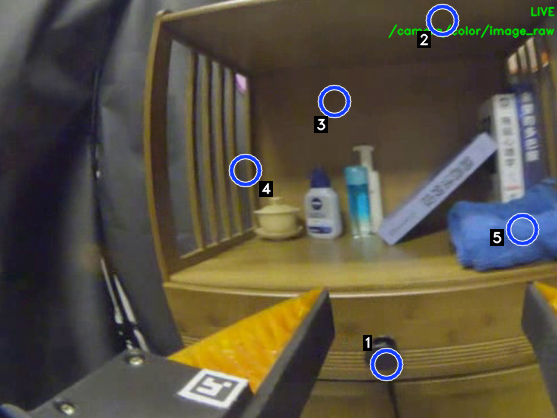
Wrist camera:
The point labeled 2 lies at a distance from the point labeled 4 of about 50 centimeters.
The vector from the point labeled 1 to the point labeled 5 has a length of 23 centimeters.
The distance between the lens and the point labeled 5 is 34 centimeters.
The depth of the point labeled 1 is 36 centimeters.
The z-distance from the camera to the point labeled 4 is 78 centimeters.
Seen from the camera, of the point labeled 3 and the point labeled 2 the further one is the point labeled 3.
